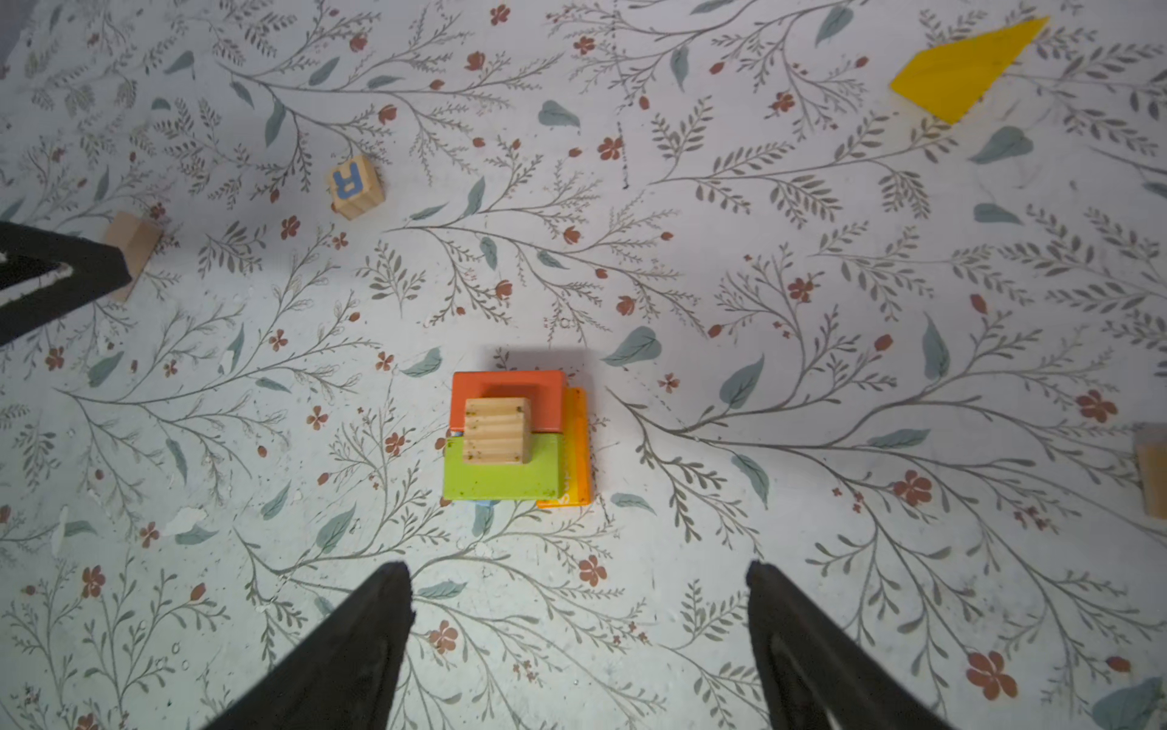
How wide does the wood block tower located at <511, 443> measure? (Unit: centimetres)
Answer:
About 3.3 cm
distance camera the wood block tower located at <511, 443>
(Unit: centimetres)
Answer:
About 19.2 cm
Give the 3D distance separating the yellow block located at <967, 69> and the wood block tower located at <511, 443>. (Unit: centimetres)
Answer:
About 29.2 cm
